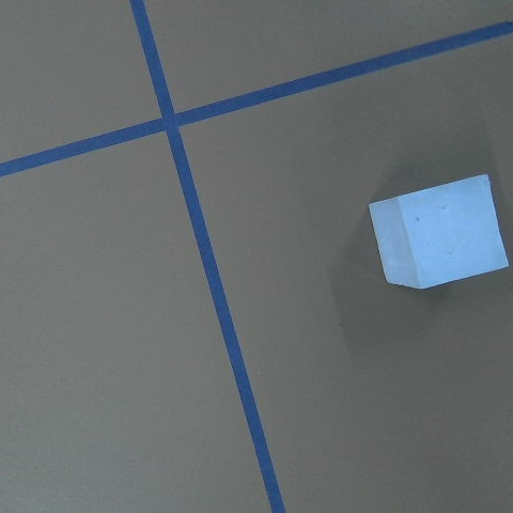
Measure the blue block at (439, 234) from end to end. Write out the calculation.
Actual size ≈ 7.7 cm
Edges: (379, 250), (495, 221)
Size in pixels = √((495 - 379)² + (250 - 221)²) = 120 px
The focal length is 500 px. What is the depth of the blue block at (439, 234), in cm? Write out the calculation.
Depth = focal length · actual size / size in pixels = 500 · 7.7 / 120 = 32.1 cm
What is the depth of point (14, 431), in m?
0.39
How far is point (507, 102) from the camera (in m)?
0.37
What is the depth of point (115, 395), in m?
0.38
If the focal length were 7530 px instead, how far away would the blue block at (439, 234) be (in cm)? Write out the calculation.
Depth = focal length · actual size / size in pixels = 7530 · 7.7 / 120 = 483.2 cm
